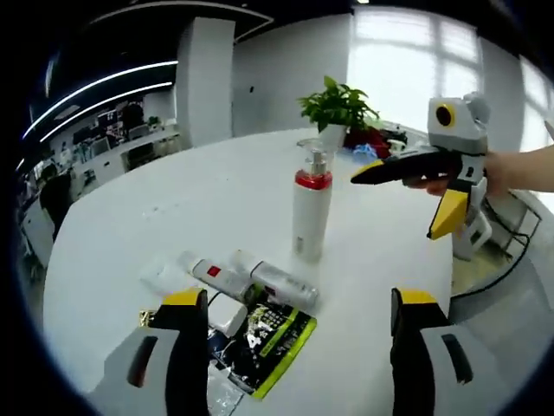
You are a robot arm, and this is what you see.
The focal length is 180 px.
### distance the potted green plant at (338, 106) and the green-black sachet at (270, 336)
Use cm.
92.2

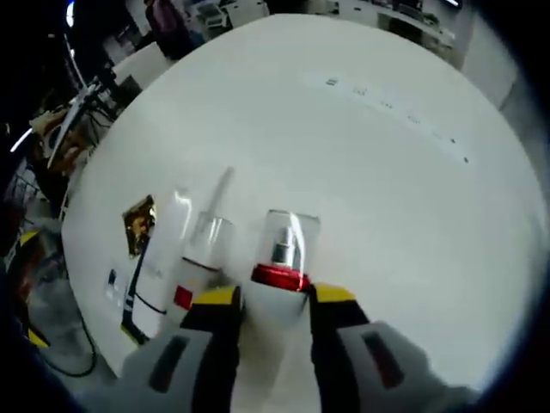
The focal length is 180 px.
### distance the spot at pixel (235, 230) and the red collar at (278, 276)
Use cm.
6.7

